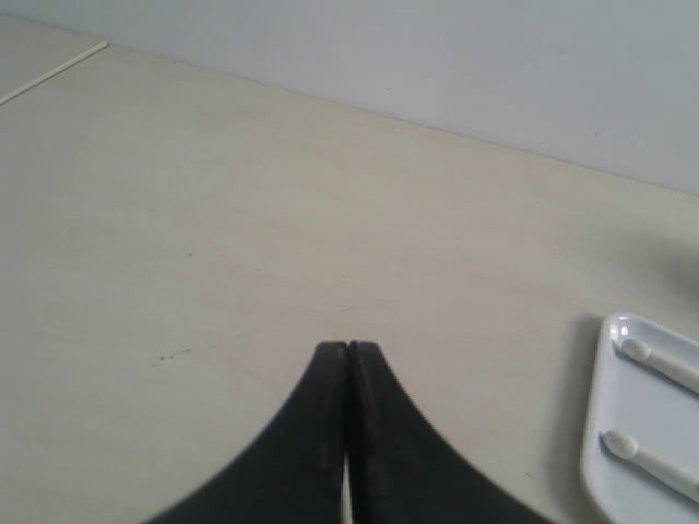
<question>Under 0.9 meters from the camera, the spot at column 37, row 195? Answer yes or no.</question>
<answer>yes</answer>
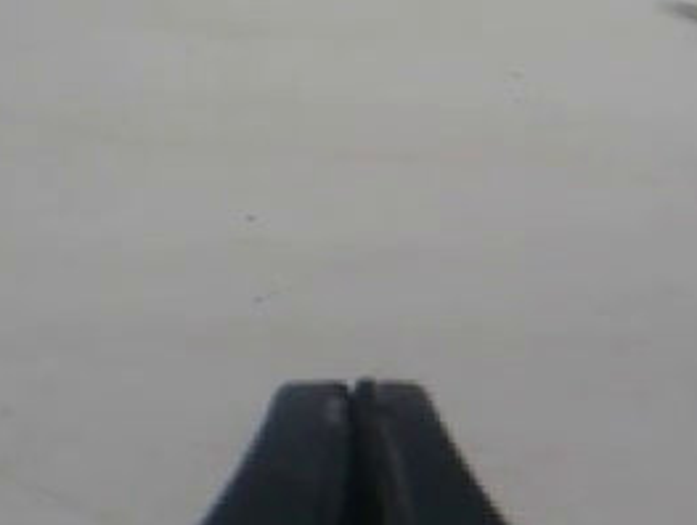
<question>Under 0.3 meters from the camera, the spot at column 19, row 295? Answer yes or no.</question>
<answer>no</answer>
